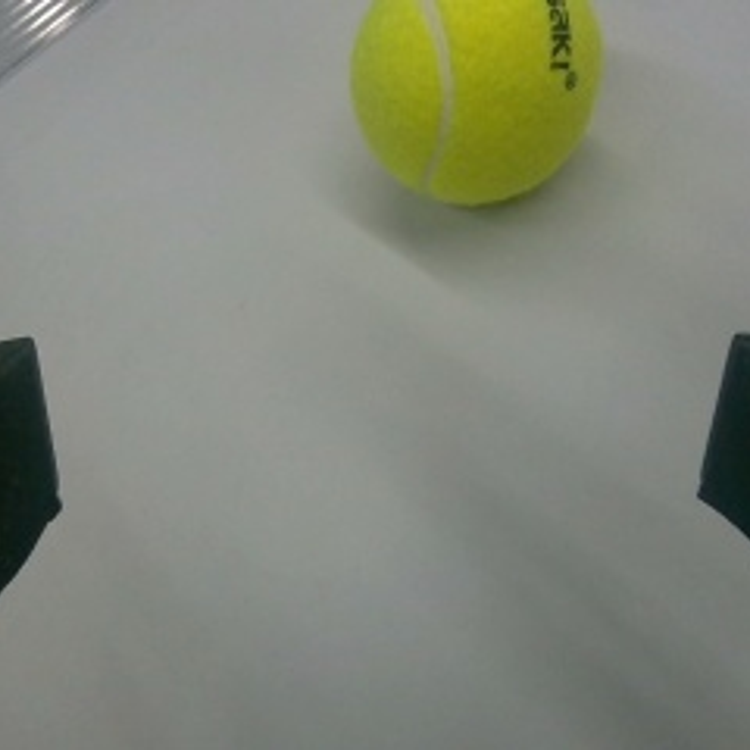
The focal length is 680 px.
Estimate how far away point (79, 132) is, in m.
0.27
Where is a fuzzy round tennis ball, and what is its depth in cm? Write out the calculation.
Pixel: (476, 95)
Endpoints: (354, 103), (595, 103)
Size in pixels = 595 − 354 = 241 px
True size ≈ 6.0 cm
Distance from the camera = focal length × true size / size in pixels = 680 × 6.0 / 241 = 16.9 cm
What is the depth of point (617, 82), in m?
0.22
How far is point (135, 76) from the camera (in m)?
0.28
